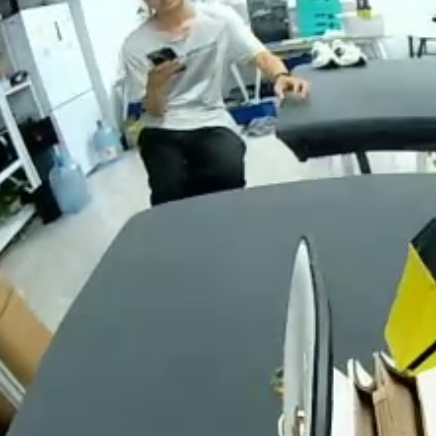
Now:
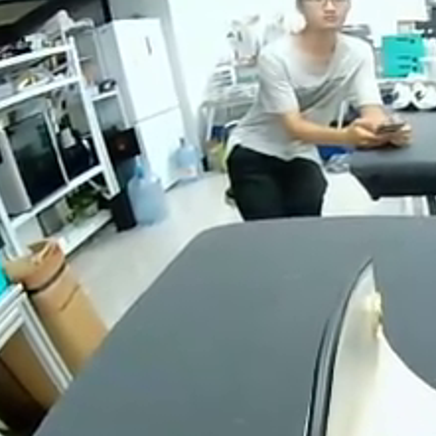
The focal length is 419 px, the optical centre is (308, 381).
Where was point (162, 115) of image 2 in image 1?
[77, 100]
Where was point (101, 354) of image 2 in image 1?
[49, 361]
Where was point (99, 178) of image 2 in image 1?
[19, 173]
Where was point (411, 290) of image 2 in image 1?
[355, 257]
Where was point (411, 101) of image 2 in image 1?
[331, 58]
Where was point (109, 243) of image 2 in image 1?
[37, 237]
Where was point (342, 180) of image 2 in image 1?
[266, 144]
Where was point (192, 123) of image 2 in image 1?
[107, 104]
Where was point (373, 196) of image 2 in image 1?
[301, 158]
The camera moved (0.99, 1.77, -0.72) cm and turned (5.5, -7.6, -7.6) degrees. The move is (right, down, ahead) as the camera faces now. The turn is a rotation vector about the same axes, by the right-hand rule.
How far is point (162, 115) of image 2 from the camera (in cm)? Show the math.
In image 1: (77, 100)
Lens distortion: too large to triangulate
Depth by eye ≈ 367.7 cm
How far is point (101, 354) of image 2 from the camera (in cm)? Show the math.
In image 1: (49, 361)
Lens distortion: too large to triangulate
Depth by eye ≈ 49.4 cm
